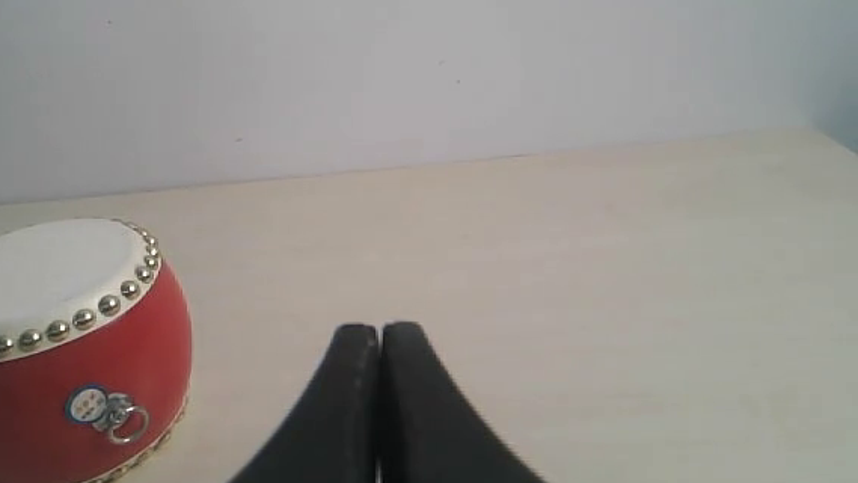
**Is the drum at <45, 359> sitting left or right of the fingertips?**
Left.

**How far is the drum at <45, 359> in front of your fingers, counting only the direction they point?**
About 7 inches.

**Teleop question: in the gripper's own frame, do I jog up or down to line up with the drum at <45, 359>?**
Down.

